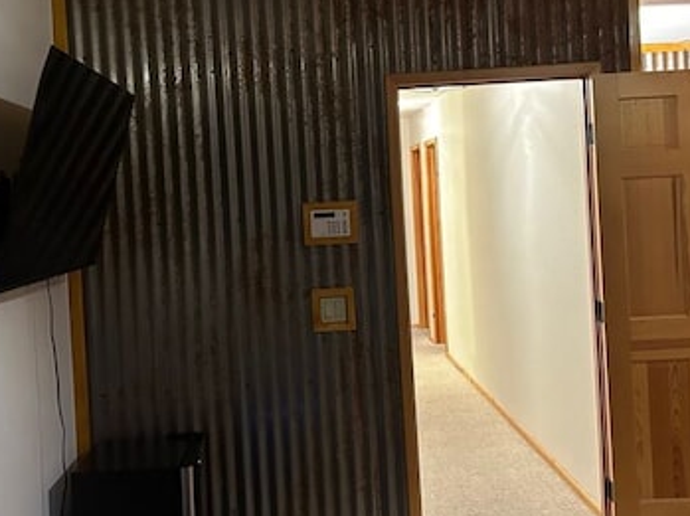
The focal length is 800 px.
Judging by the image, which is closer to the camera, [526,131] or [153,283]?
[153,283]

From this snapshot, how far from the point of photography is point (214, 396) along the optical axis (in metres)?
3.40

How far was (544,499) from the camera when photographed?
407 cm

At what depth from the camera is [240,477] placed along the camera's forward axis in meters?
3.42

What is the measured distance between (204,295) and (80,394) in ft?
2.13

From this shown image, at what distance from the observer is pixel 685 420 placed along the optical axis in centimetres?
344

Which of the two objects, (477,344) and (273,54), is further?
(477,344)

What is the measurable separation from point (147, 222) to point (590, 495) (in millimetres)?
2434

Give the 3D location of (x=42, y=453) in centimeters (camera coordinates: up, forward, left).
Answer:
(-70, 289, 109)

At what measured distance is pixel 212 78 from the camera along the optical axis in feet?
10.8

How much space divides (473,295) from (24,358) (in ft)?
13.9

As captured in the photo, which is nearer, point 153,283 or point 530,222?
point 153,283

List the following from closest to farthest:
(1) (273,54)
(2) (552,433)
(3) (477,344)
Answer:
1. (1) (273,54)
2. (2) (552,433)
3. (3) (477,344)

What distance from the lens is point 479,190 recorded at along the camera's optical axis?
19.4 feet

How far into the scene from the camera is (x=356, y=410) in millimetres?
3441

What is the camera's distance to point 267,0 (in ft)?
10.8

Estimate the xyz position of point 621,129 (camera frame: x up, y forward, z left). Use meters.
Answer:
(0.54, 3.34, -1.14)

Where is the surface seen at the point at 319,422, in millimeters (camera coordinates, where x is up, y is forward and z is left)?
(-687, 3429, 111)

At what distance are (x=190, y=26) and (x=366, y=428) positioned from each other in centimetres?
184

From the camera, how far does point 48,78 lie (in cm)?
212

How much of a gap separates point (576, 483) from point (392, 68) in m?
2.27

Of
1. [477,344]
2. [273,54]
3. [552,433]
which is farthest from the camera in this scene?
[477,344]

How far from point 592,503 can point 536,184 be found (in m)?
1.64
